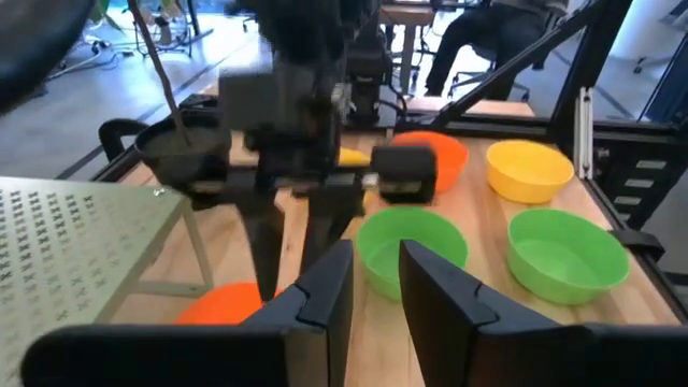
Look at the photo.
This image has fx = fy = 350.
To line up with the green bowl @ (x=567, y=256), the gripper must shift right.
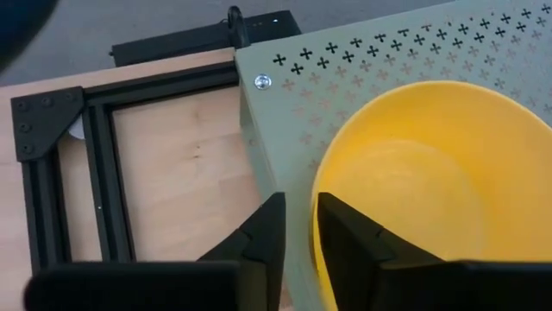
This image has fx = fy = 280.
To line up with the yellow bowl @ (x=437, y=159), the gripper must shift right.
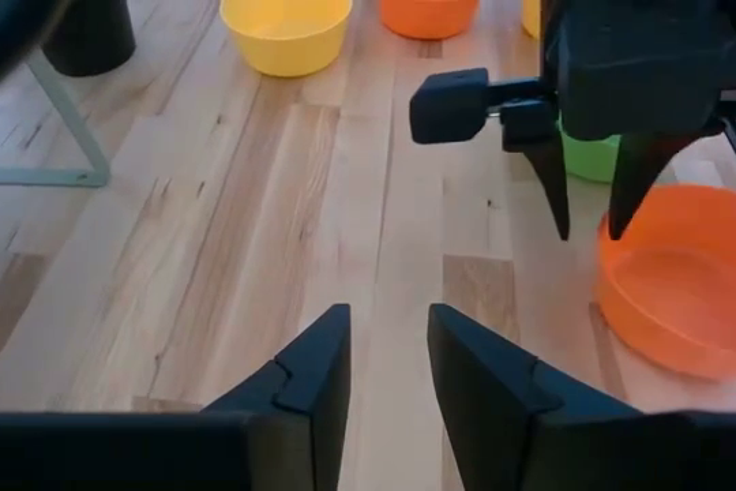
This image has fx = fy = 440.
To line up with the orange bowl @ (x=693, y=268), the gripper must shift right.
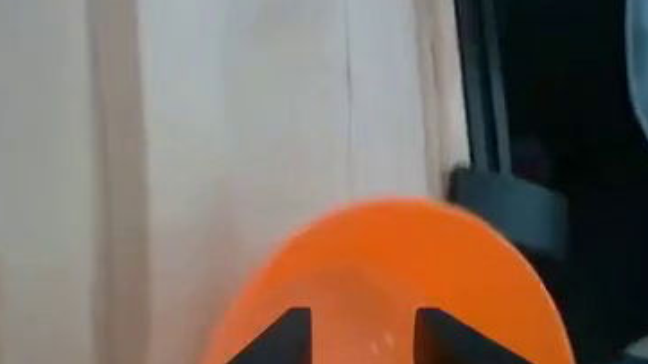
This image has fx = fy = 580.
To line up with the orange bowl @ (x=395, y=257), the gripper must shift right.
